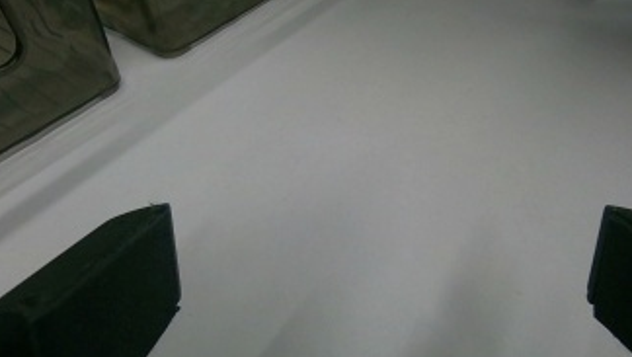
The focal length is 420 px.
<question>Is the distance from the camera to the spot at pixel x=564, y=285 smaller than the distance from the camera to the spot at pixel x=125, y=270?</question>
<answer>no</answer>
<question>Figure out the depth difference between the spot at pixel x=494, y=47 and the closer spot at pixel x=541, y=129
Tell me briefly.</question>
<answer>By about 4.3 centimetres.</answer>
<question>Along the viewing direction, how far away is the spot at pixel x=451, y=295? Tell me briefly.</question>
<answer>I'd estimate 13.8 centimetres.</answer>
